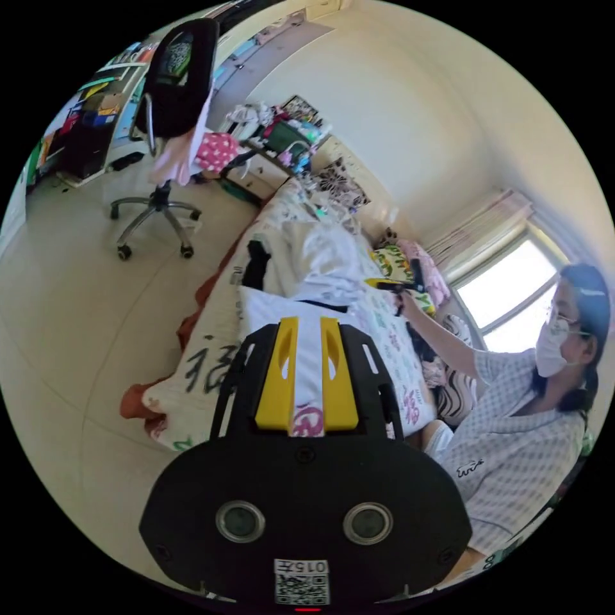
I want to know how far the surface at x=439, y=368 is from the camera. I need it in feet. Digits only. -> 4.1
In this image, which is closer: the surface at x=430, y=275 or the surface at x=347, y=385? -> surface at x=347, y=385
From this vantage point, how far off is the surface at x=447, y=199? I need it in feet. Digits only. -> 5.9
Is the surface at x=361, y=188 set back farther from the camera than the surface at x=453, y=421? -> Yep.
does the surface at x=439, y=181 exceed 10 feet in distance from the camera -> Nope.
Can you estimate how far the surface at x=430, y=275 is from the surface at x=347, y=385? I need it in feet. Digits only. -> 7.0
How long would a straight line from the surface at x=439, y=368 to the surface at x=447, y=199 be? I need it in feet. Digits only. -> 7.6
